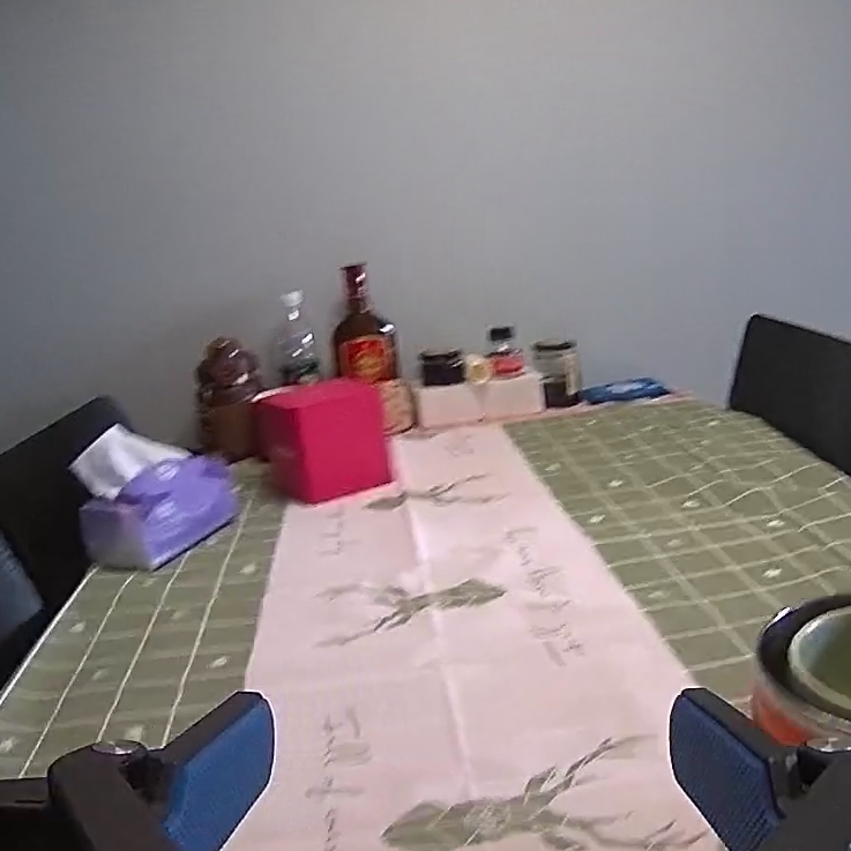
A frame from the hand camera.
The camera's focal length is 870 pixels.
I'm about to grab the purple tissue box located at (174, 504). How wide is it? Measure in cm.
That'd be about 9.3 cm.
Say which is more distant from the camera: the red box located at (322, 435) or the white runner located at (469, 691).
That would be the red box.
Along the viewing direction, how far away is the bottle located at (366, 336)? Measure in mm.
The bottle located at (366, 336) sits about 1266 mm away.
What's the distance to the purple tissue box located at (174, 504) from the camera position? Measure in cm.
That's 86.3 cm.
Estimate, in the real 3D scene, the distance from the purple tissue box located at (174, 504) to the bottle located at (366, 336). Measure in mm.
I get 497 mm.
